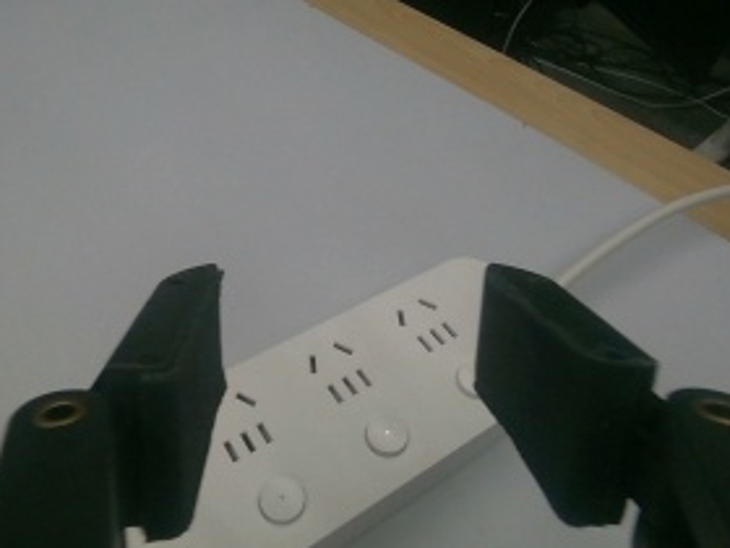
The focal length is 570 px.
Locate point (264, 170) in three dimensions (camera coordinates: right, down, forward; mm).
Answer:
(-57, -58, 315)

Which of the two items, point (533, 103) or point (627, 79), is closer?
point (533, 103)

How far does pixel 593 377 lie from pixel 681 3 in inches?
74.01

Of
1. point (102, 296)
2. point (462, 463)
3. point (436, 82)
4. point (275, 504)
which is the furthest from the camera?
point (436, 82)

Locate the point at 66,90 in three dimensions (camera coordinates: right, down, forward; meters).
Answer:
(-0.189, -0.117, 0.335)

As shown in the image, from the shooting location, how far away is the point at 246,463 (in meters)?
0.18

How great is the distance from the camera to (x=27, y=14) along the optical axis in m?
0.39

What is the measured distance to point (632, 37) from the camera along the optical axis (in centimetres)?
179.3

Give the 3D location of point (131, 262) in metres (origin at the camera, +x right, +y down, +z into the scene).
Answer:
(-0.112, -0.006, 0.261)

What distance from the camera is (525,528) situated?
0.22 metres

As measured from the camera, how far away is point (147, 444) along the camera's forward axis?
68mm

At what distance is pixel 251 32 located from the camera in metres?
0.40

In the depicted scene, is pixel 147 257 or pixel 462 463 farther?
pixel 147 257

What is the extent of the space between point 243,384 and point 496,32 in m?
1.85

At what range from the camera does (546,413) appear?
0.08 metres

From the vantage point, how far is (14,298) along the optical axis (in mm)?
237

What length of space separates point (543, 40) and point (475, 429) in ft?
6.27

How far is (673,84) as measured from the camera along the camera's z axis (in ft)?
5.68

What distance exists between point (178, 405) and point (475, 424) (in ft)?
0.50

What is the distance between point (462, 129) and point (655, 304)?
148mm

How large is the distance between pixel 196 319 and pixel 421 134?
294 mm

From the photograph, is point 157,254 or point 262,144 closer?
point 157,254

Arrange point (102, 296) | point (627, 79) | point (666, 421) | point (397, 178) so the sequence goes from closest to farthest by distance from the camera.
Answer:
point (666, 421) < point (102, 296) < point (397, 178) < point (627, 79)
